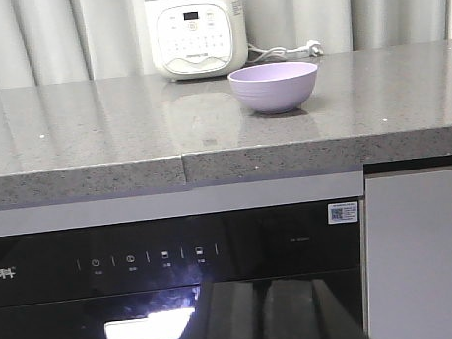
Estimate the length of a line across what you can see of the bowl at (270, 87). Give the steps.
Real size ≈ 11.8 cm
Endpoints: (231, 87), (313, 87)
Size in the image = 313 - 231 = 82 px
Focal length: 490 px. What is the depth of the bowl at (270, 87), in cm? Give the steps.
Distance from the camera = focal length * real size / size in the image = 490 * 11.8 / 82 = 70.5 cm
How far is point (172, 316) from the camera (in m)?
0.71
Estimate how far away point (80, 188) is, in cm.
61.7
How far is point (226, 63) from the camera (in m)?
1.01
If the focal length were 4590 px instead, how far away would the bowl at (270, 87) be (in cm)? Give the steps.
Distance from the camera = focal length * real size / size in the image = 4590 * 11.8 / 82 = 660.5 cm
